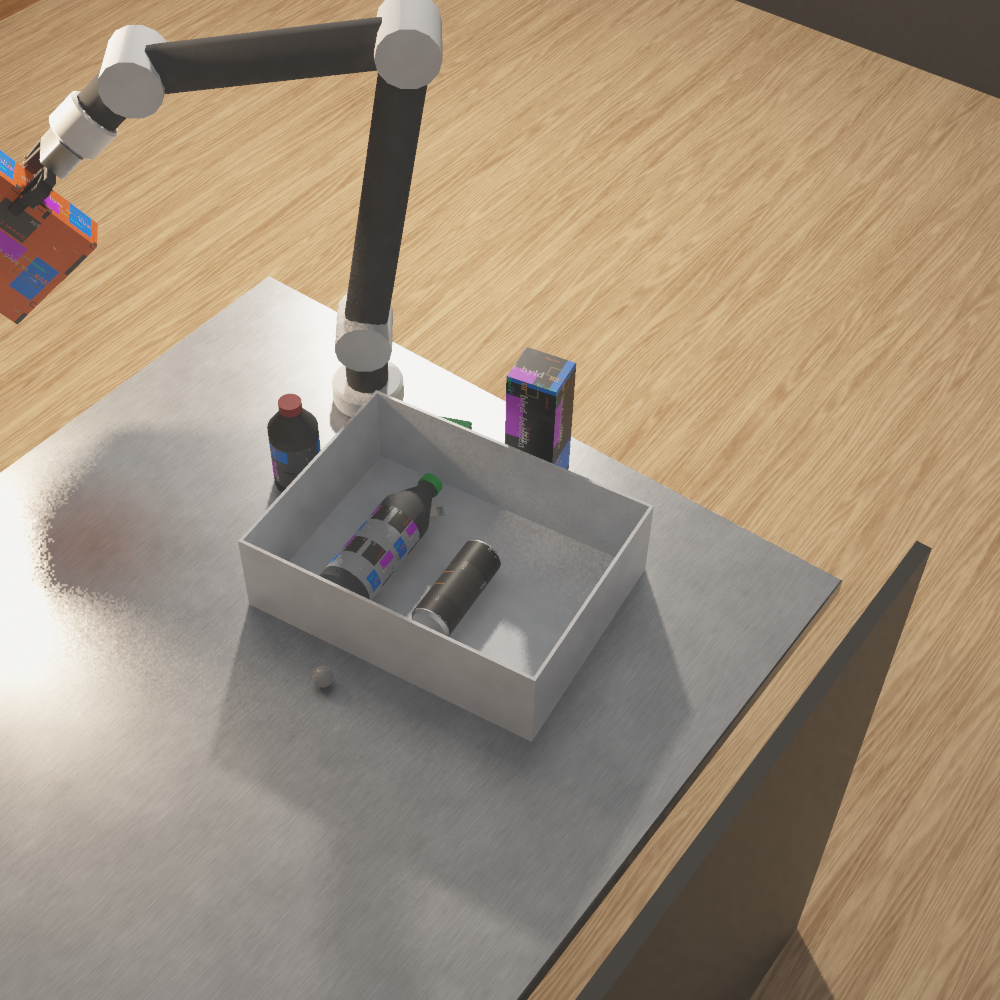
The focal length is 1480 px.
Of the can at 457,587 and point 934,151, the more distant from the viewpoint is point 934,151.
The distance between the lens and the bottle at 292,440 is 188 centimeters.
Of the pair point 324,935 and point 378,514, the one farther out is point 378,514.
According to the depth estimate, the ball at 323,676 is 174 centimeters from the camera.
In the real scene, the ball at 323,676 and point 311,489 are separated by 25 centimeters, point to point.
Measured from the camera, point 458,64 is 428 centimeters away.
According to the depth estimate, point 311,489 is 186 centimeters from the camera.
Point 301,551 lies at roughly 189 centimeters from the camera.
